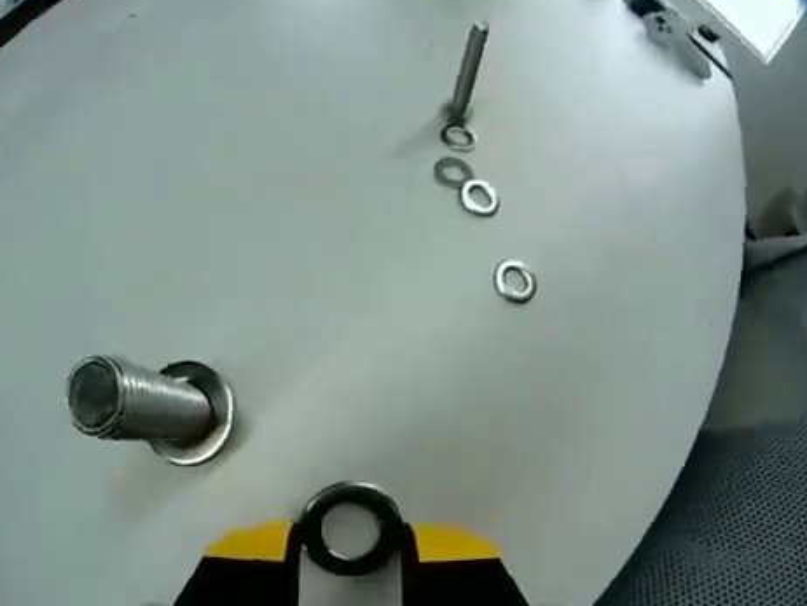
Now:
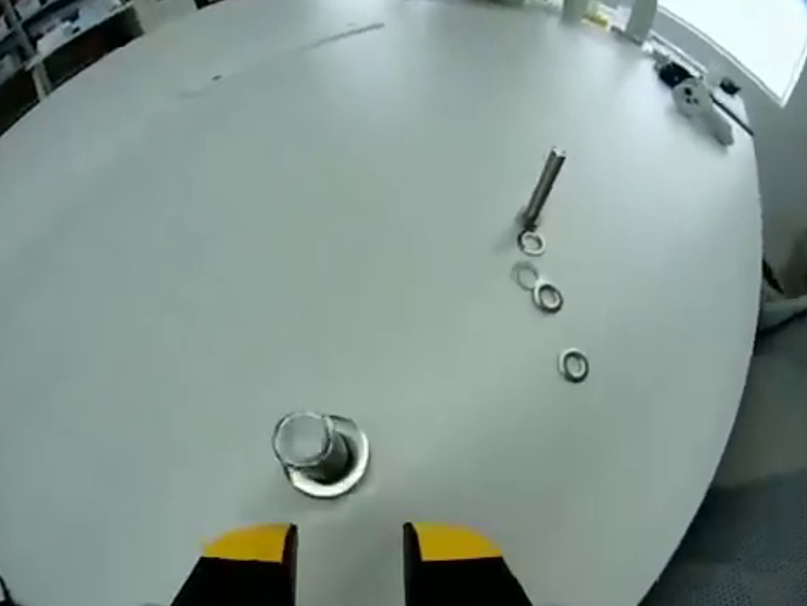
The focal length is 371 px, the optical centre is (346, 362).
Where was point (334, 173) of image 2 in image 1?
[233, 82]
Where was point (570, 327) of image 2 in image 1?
[508, 235]
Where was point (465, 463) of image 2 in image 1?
[363, 404]
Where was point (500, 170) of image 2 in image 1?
[430, 68]
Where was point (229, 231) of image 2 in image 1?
[115, 155]
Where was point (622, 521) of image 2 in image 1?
[580, 483]
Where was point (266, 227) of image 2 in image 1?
[151, 145]
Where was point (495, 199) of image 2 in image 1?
[419, 96]
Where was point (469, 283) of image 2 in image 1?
[376, 183]
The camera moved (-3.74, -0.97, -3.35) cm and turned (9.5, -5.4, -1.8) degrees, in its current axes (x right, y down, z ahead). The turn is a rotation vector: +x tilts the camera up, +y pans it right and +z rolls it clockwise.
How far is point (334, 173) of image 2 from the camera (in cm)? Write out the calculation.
Same point in image 1: (233, 82)
Lens distortion: too large to triangulate
Estimated depth ≈ 23.1 cm
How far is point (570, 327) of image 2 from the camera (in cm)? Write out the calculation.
Same point in image 1: (508, 235)
Lens distortion: too large to triangulate
Estimated depth ≈ 18.0 cm
